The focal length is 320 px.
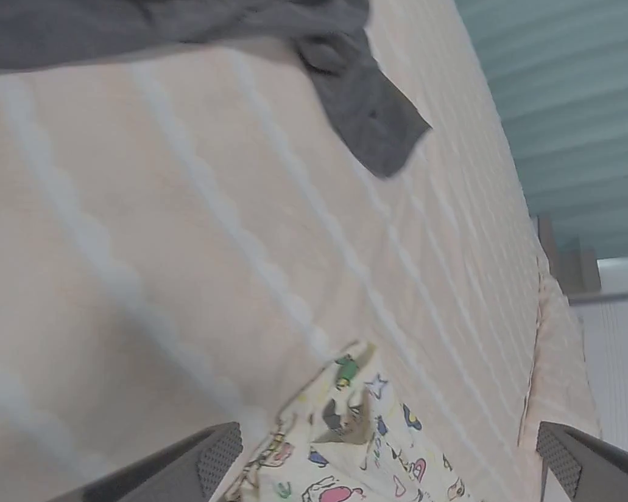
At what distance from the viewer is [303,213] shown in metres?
0.256

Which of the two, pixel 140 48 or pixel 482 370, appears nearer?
pixel 140 48

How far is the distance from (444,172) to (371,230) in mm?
242

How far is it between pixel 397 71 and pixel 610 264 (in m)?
1.691

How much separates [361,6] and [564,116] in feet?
4.373

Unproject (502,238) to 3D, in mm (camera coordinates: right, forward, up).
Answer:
(459, 687, 38)

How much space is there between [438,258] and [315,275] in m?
0.226

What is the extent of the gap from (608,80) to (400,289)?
1.399 m

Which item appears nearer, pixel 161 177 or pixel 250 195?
pixel 161 177

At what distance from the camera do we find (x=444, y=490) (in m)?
0.316

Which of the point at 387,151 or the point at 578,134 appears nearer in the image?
the point at 387,151

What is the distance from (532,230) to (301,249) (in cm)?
123.2

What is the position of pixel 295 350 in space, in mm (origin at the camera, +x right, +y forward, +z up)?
(-15, 224, -72)

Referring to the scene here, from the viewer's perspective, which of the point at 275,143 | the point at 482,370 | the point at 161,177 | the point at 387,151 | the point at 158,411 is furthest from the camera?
the point at 482,370

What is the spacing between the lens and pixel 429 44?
21.60 inches

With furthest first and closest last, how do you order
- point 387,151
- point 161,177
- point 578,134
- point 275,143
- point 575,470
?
point 578,134, point 387,151, point 275,143, point 161,177, point 575,470

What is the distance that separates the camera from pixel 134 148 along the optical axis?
0.174 meters

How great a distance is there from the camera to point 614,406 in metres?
0.708

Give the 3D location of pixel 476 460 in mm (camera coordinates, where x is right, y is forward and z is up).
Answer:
(250, 400, -345)

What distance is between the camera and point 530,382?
0.699 m

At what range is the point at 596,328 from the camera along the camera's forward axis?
0.985 metres

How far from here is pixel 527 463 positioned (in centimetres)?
63.4

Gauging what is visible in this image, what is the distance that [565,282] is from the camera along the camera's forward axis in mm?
1280
